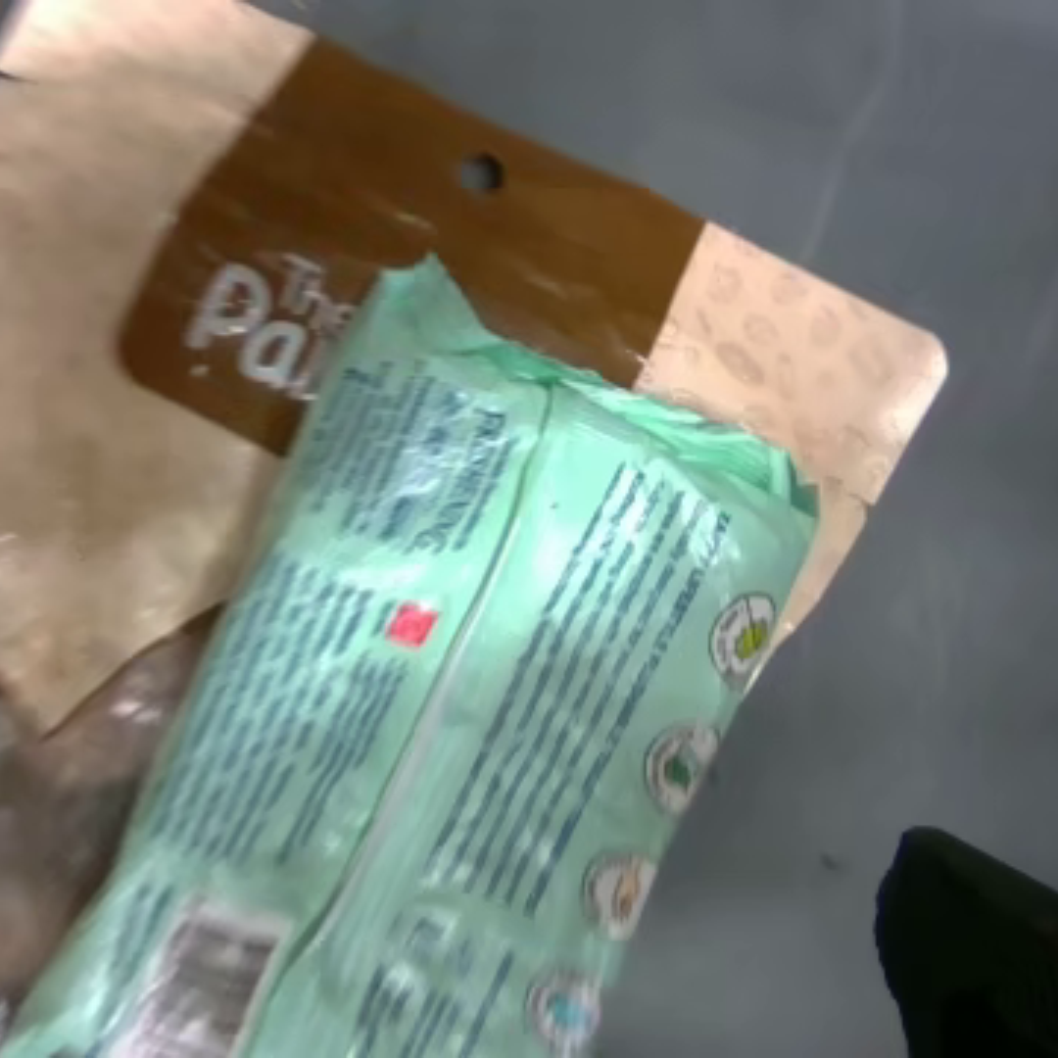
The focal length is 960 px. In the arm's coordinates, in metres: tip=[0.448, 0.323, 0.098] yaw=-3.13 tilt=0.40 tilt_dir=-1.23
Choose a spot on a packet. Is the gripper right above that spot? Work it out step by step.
Packet: at (504, 621)
Going straight down, the gripper lands at: (441, 771)
Error right in the image: about 0.008 m
Error up in the image: about 0.020 m
Image right, in the arm's axes = (cos(yaw), sin(yaw)) = (cos(-3.13), sin(-3.13)) = (-1.000, -0.012)
Image up, in the arm's axes = (-sin(yaw), cos(yaw)) = (0.012, -1.000)
Move = error right * image right + error up * image up = 0.008 * (-1.000, -0.012) + 0.020 * (0.012, -1.000) = (-0.008, -0.020) m
New position = tip + move = (0.448, 0.323) + (-0.008, -0.020) = (0.440, 0.303) m
Length of the move = sqrt((-0.008)^2 + (-0.020)^2) = 0.022 m
Lined up (within 0.02 m)? 0.022 >= 0.02, so no
